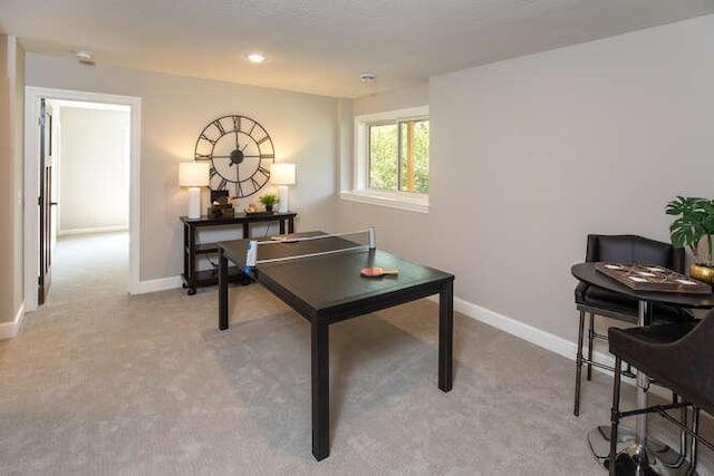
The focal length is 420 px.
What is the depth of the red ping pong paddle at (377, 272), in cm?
241.4
